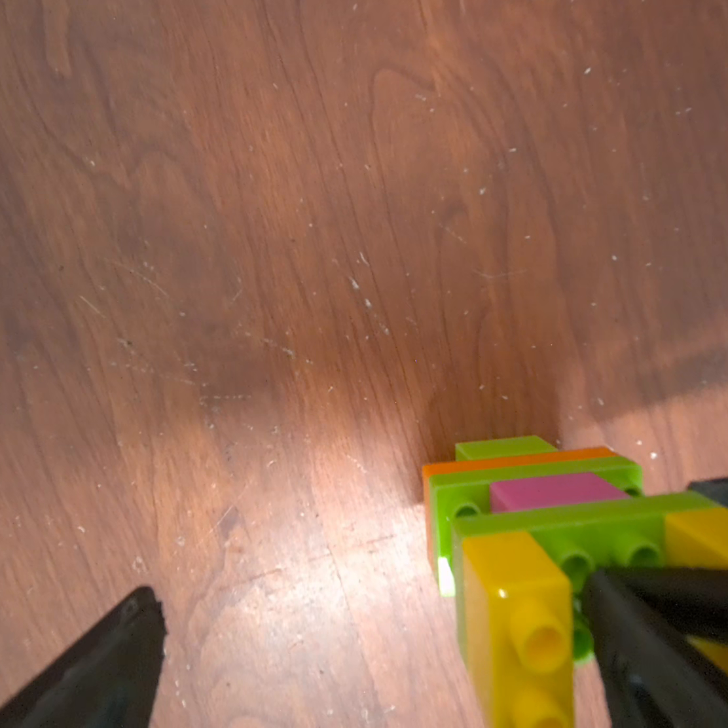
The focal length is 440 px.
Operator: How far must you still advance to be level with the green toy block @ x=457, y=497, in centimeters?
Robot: Depth-wise, along the approach, the green toy block @ x=457, y=497 lies in front of the fingers by 3.0 cm.
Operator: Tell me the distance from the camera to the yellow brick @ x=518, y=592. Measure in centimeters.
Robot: The yellow brick @ x=518, y=592 appears at a camera distance of 7.5 cm.
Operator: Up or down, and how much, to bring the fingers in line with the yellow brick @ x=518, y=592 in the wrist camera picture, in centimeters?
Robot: The up/down offset of the yellow brick @ x=518, y=592 from the tool axis, in the gripper frame, is 2.0 cm up.
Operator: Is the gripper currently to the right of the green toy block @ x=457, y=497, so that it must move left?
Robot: No
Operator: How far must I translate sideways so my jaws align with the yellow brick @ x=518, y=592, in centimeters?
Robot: The left/right displacement of the yellow brick @ x=518, y=592 relative to the tool tip is 2.3 cm right.
